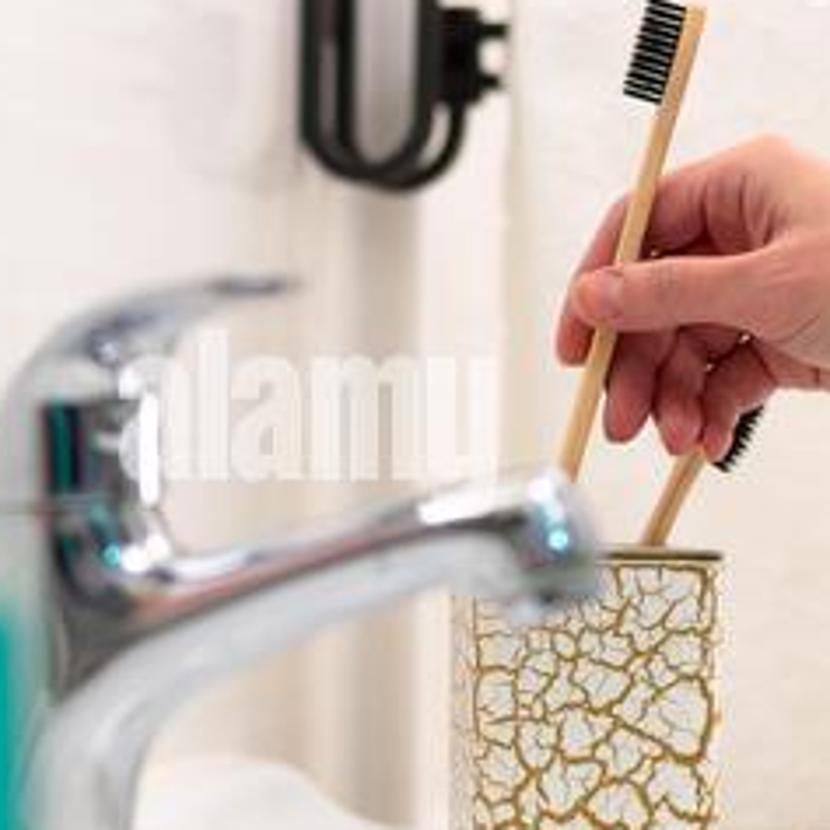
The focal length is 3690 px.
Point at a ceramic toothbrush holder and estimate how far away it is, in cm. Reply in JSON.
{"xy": [590, 772], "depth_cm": 96.3}
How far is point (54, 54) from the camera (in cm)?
107.0
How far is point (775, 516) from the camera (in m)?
1.191
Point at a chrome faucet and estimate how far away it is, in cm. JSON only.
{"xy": [183, 597], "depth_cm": 78.6}
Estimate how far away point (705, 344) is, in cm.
105.7
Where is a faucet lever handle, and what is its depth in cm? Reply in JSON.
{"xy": [92, 379], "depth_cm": 78.2}
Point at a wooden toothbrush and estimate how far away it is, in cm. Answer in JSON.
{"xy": [667, 96], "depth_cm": 96.6}
